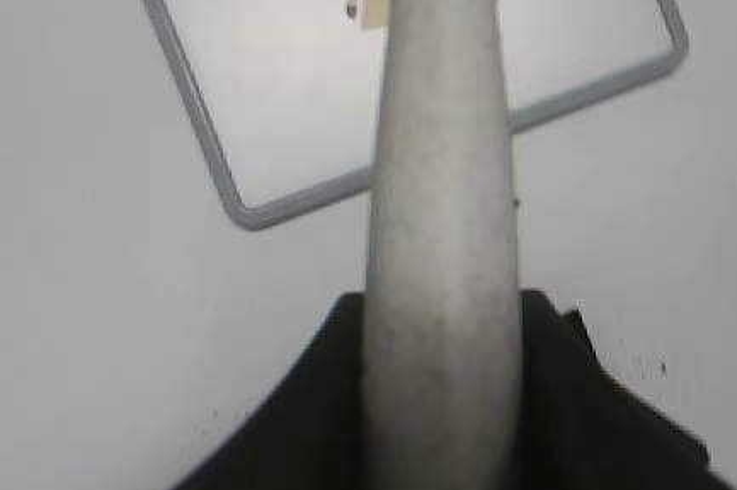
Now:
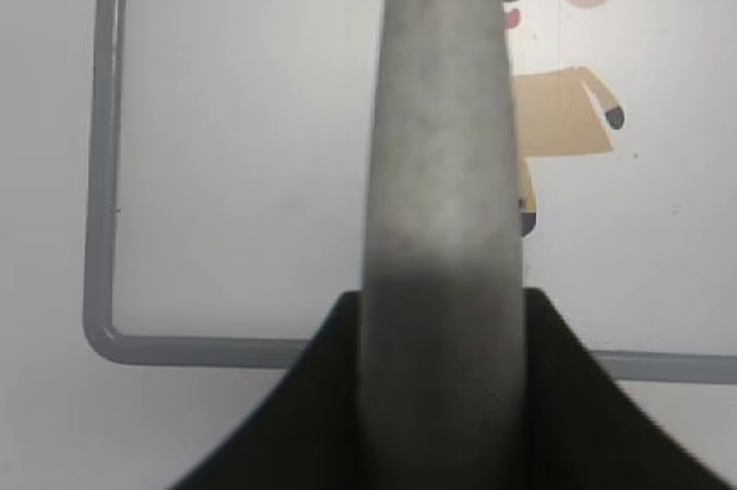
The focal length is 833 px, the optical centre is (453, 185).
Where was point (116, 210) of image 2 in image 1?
[213, 135]
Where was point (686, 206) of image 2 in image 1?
[545, 2]
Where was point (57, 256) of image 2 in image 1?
[187, 179]
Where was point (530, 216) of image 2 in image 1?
hidden
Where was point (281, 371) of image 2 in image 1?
[352, 193]
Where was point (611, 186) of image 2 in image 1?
[499, 6]
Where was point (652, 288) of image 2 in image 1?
[545, 55]
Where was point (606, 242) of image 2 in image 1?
[509, 40]
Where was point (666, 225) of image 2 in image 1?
[538, 17]
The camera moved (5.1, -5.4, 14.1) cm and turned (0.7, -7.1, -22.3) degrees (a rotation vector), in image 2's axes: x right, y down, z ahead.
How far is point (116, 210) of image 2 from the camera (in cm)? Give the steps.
In image 1: (213, 135)
Lens distortion: small
Without the rotation = (213, 135) rotated by (-0.7, 7.1, 22.3) degrees = (353, 81)
Parallax in x = 353 − 116 = 237 px
Pixels from centre = 353 − 453 = -100 px
Depth = (focal length × move right − pixels from centre × move ahead) ÷ parallax = (833 × 5.1 − (-100) × 14.1) ÷ 237 = (4248.3 − (-1410)) ÷ 237 = 5658.3 ÷ 237 = 23.9 cm
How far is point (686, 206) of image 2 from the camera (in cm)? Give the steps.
In image 1: (545, 2)
Lens distortion: small
Without the rotation = (545, 2) rotated by (-0.7, 7.1, 22.3) degrees = (711, 78)
Parallax in y = 78 − 206 = -128 px
Pixels from centre = 78 − 185 = -107 px
Depth = (focal length × move down − pixels from centre × move ahead) ÷ parallax = (833 × (-5.4) − (-107) × 14.1) ÷ (-128) = (-4498.2 − (-1508.7)) ÷ (-128) = -2989.5 ÷ (-128) = 23.4 cm
